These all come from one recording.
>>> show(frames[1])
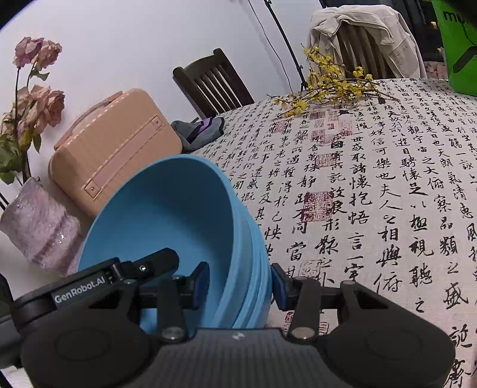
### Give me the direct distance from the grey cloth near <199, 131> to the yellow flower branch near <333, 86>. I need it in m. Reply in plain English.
I get 0.403 m.

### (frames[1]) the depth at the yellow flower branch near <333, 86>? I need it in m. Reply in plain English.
It's 0.410 m away.

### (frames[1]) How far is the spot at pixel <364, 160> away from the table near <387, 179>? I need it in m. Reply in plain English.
Estimated: 0.055 m.

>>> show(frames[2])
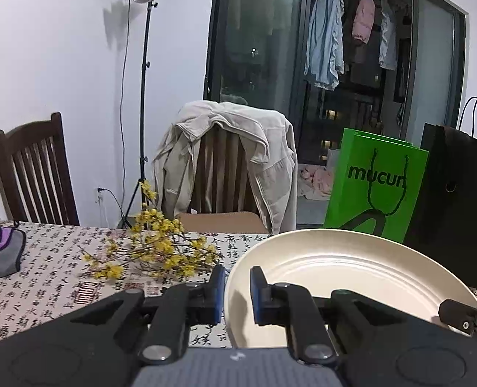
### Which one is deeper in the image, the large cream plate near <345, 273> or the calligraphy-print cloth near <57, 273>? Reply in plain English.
The calligraphy-print cloth is further away.

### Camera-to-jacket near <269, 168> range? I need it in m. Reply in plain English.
Somewhere near 1.198 m.

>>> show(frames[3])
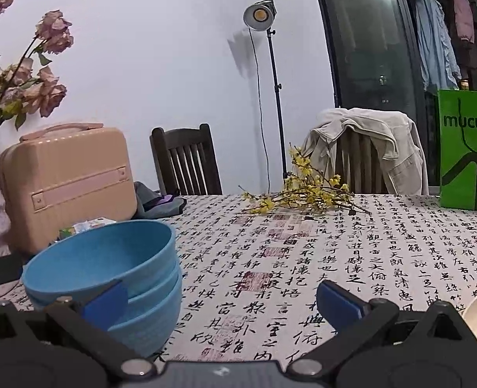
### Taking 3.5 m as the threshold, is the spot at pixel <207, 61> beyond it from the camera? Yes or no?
No

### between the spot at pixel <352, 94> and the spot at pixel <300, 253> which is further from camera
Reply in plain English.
The spot at pixel <352, 94> sits farther back.

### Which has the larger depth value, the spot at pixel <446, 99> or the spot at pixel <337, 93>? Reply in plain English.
The spot at pixel <337, 93>, by depth.

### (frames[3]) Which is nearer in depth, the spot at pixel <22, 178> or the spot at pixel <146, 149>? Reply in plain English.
Looks like the spot at pixel <22, 178>.

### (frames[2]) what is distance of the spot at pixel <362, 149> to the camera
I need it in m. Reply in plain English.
That's 0.489 m.

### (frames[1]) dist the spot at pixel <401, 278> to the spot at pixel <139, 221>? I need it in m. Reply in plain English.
About 0.242 m.

